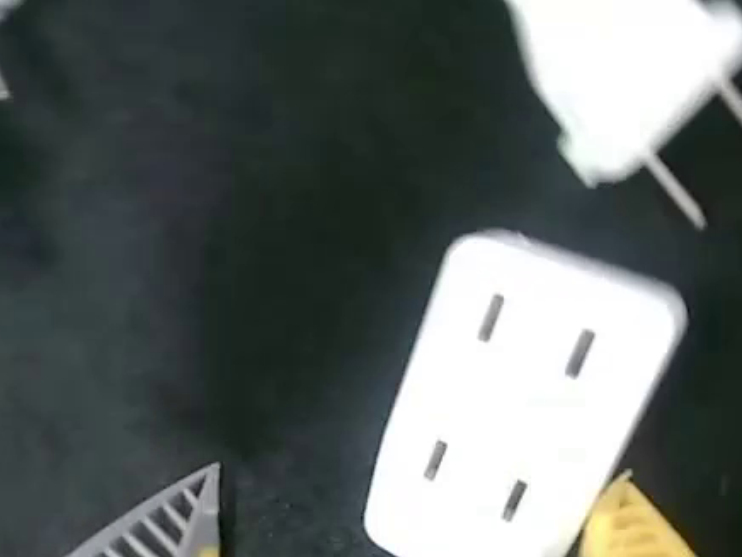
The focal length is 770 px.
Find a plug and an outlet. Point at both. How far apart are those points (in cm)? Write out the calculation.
Plug: pixel (627, 57), depth ≈ 11.0 cm
Outlet: pixel (525, 421), depth ≈ 11.8 cm
Gap across the image ≈ 5.4 cm
Depth gap = 11.8 − 11.0 = 0.8 cm
Distance = √(gap across the image² + depth gap²) = √(5.4² + 0.8²) = 5.5 cm
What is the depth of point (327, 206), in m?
0.126
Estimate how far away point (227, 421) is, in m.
0.138
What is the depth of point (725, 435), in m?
0.126
